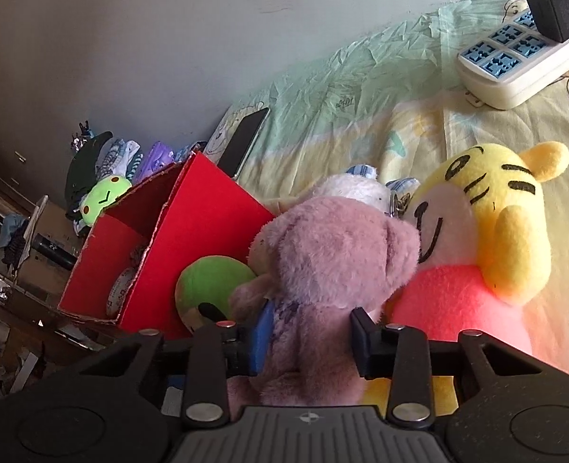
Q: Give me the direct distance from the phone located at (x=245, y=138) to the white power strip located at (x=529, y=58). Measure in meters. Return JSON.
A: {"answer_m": 0.456}
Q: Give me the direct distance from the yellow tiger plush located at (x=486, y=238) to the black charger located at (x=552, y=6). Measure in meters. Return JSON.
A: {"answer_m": 0.235}
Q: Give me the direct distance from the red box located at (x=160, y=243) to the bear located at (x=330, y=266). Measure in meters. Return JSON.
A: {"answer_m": 0.222}
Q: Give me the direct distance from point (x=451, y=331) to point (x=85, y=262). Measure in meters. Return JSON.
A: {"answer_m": 0.517}
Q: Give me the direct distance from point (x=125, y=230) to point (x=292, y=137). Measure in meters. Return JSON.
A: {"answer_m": 0.311}
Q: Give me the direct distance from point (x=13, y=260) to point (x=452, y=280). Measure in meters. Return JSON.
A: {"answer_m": 1.590}
